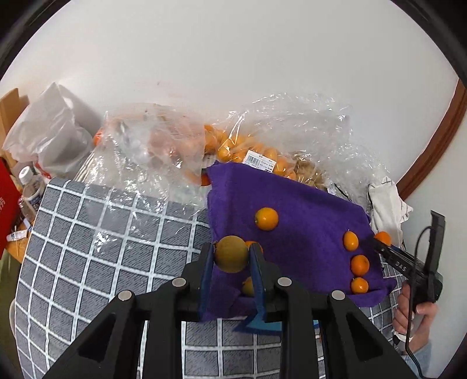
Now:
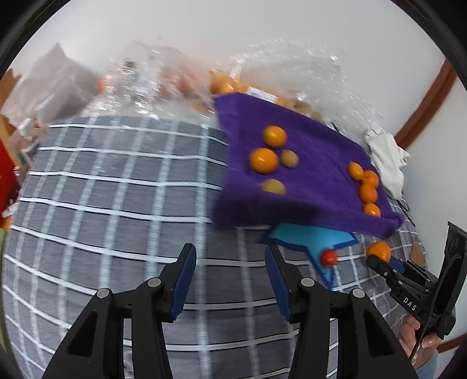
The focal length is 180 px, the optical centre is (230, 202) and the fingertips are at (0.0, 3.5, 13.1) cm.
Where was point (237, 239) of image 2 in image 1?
[217, 328]
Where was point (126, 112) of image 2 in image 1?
[120, 182]
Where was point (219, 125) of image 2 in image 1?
[210, 208]
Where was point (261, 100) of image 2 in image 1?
[258, 171]
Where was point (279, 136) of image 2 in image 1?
[271, 219]
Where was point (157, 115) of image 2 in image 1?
[148, 191]
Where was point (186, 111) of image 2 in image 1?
[179, 181]
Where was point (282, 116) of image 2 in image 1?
[279, 187]
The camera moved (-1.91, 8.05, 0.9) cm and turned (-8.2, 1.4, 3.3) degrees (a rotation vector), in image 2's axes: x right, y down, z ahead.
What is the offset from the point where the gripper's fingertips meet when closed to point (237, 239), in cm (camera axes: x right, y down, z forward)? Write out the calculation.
Same point in image 1: (217, 328)
Lens distortion: too large to triangulate
Depth by eye ~ 17.2 cm
Right of the camera = (x - centre x) * depth / focal length = (237 - 230) * 17.2 / 180 = 0.7 cm
Down from the camera = (y - centre y) * depth / focal length = (239 - 202) * 17.2 / 180 = 3.5 cm
From the fingertips = (right, down, depth) - fingertips = (0.7, 3.5, 17.2) - (0.0, 3.5, 13.1) = (0.7, 0.0, 4.1) cm
Between the fingers? no
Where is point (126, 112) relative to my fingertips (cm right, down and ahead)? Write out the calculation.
Same point in image 1: (120, 182)
Lens distortion: too large to triangulate
Depth by eye ~ 19.3 cm
Right of the camera ~ -14.3 cm
Down from the camera ~ -12.4 cm
From the fingertips = (right, down, depth) - fingertips = (-14.3, -12.4, 19.3) - (0.0, 3.5, 13.1) = (-14.3, -15.9, 6.2) cm
Between the fingers? no
